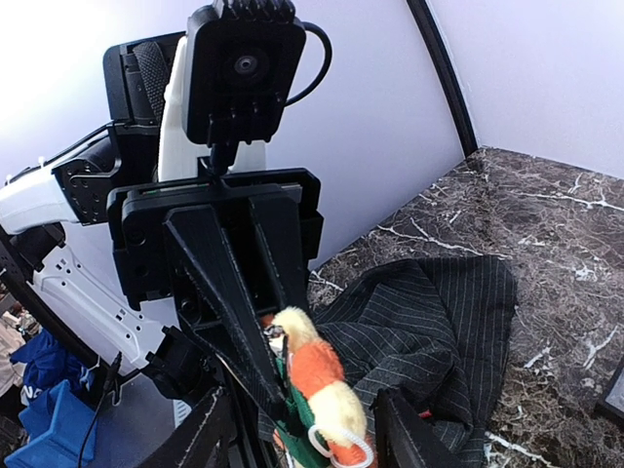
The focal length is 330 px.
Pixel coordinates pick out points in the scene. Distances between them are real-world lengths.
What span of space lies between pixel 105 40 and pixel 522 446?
0.794 meters

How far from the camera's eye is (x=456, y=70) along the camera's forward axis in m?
0.658

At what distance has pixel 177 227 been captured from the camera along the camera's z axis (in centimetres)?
11.4

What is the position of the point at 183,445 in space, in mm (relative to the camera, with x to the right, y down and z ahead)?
(-26, 46, 60)

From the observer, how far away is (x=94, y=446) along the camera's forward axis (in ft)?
1.606

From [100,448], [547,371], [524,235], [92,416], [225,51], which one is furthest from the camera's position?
[92,416]

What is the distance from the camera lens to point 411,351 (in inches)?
13.05

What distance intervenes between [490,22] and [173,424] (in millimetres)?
935

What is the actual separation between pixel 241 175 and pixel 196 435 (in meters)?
0.114

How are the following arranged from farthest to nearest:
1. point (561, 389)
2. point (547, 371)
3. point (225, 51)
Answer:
1. point (547, 371)
2. point (561, 389)
3. point (225, 51)

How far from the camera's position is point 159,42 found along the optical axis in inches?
6.03

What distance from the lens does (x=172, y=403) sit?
520 mm

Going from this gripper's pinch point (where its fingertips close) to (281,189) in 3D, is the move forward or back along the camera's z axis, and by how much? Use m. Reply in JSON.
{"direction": "forward", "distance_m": 0.050}

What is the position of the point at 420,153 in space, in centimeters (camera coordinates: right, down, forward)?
(26.3, -18.2, 70.3)

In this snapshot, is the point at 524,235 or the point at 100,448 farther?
the point at 100,448

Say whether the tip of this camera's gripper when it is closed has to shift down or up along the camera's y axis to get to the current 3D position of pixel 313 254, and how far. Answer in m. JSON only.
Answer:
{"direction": "up", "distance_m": 0.041}

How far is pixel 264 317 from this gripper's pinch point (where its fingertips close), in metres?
0.034

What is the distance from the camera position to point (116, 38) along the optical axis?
43.7cm

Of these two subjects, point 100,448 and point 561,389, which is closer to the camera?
point 561,389

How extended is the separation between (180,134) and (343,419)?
12.1 centimetres

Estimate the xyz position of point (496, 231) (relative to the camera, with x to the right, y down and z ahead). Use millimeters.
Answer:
(317, -5, 485)

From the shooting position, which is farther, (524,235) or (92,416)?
(92,416)

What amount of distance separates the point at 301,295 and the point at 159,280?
7.0cm

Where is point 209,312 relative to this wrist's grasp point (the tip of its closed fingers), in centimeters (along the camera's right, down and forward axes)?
(-4.1, -1.8, 4.4)

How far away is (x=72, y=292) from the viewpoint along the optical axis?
0.349 m

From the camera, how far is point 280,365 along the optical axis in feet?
0.306

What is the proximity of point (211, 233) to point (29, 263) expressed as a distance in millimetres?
369
